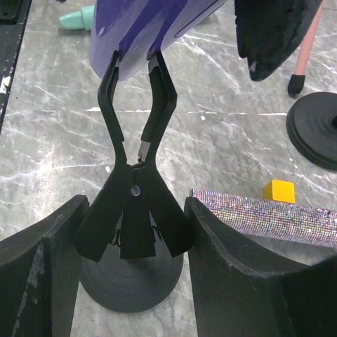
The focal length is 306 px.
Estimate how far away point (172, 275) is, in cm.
30.1
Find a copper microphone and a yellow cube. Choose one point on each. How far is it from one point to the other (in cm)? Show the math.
Copper microphone: at (301, 221), depth ≈ 30.3 cm
Yellow cube: at (279, 191), depth ≈ 33.2 cm
Offset across the image ≈ 3.0 cm
Depth offset = 33.2 − 30.3 = 2.9 cm
Distance = √(offset across the image² + depth offset²) = √(3.0² + 2.9²) = 4.2 cm
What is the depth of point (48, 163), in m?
0.359
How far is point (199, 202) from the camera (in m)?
0.133
